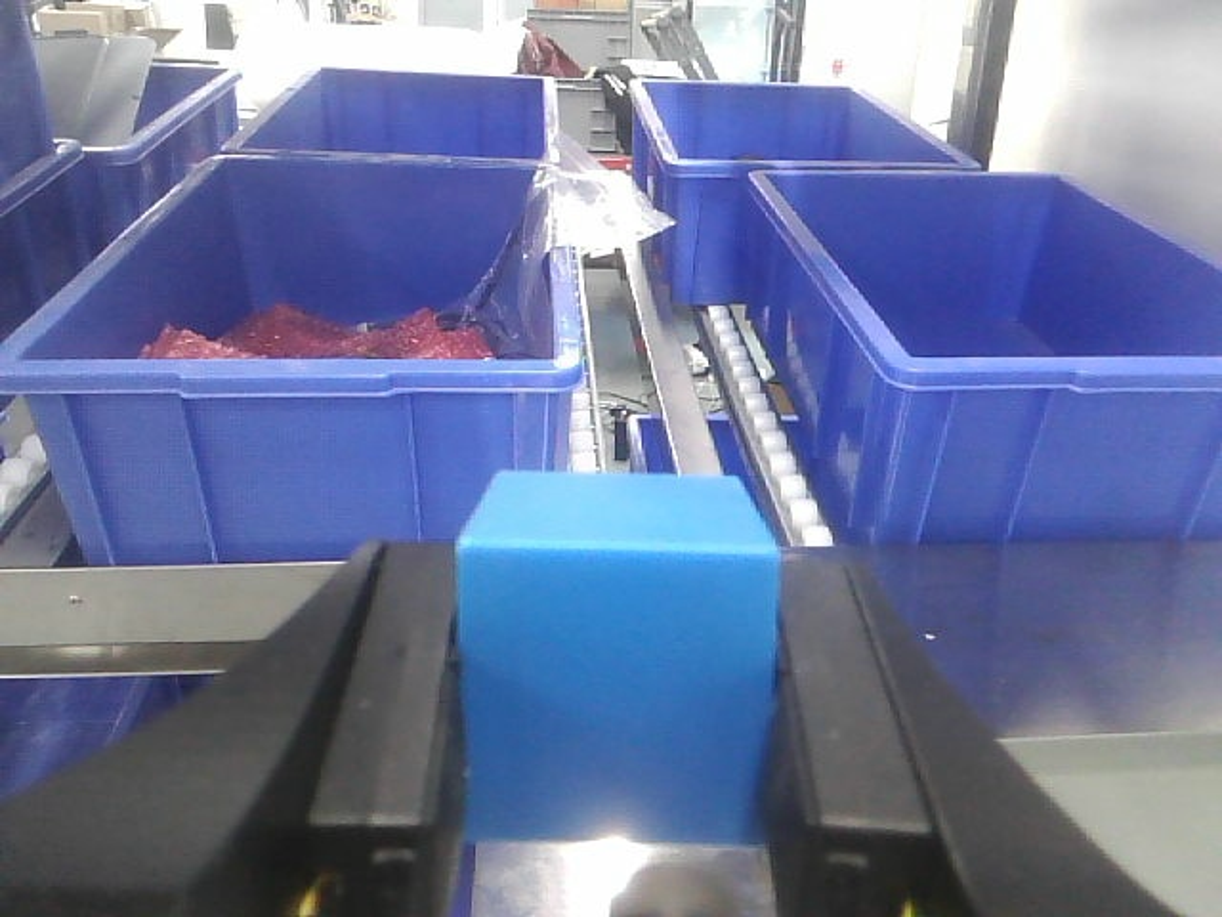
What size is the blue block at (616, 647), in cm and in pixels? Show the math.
True size ≈ 4.0 cm
Endpoints: (614, 832), (619, 476)
Apparent size = √((619 − 614)² + (832 − 476)²) = 356 px
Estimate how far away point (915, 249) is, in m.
1.047
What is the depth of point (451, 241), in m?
1.001
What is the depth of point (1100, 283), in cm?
93.3
